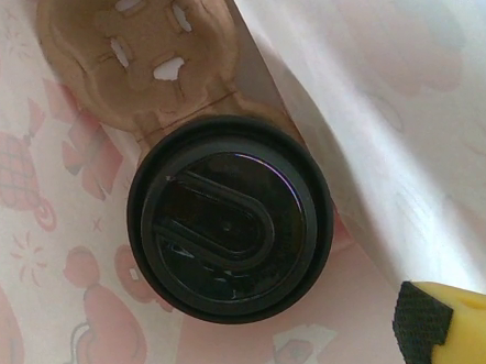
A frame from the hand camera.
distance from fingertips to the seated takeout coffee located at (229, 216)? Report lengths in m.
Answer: about 0.081 meters
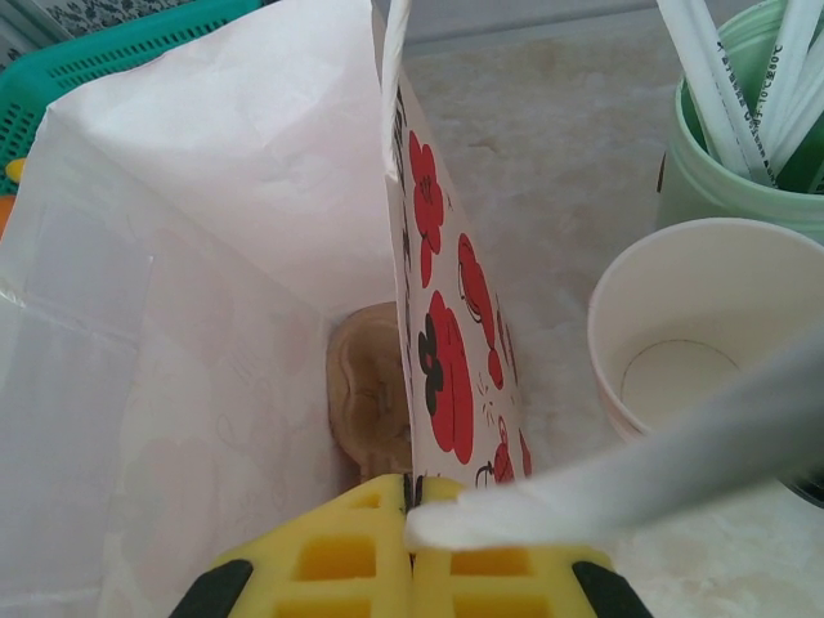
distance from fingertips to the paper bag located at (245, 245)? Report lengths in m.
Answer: about 0.179 meters
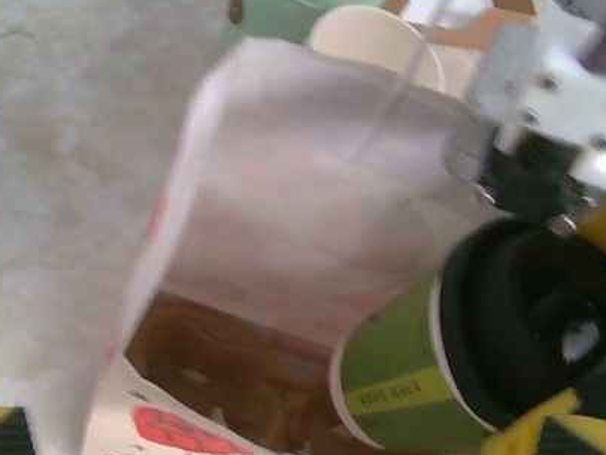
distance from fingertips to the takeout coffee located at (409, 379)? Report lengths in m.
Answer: about 0.130 meters
